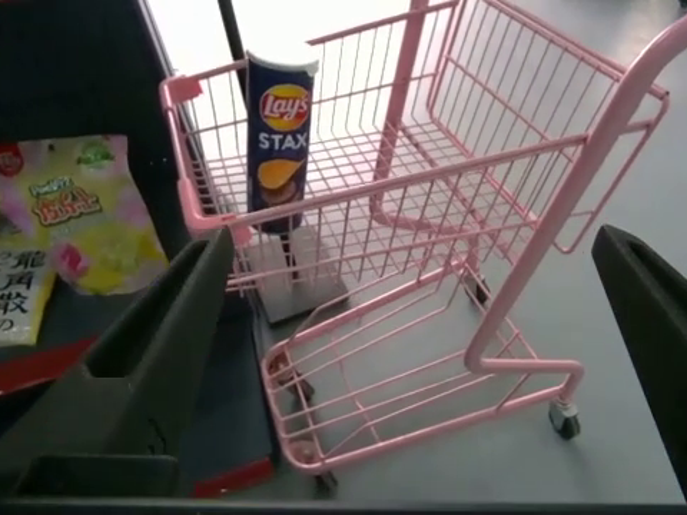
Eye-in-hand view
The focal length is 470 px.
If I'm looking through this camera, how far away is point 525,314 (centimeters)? Maybe 126.6 centimeters.
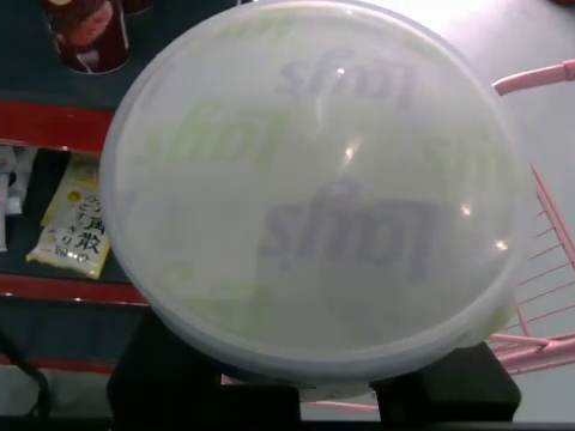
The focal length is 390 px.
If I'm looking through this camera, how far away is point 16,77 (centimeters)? Maybe 33.3 centimeters.
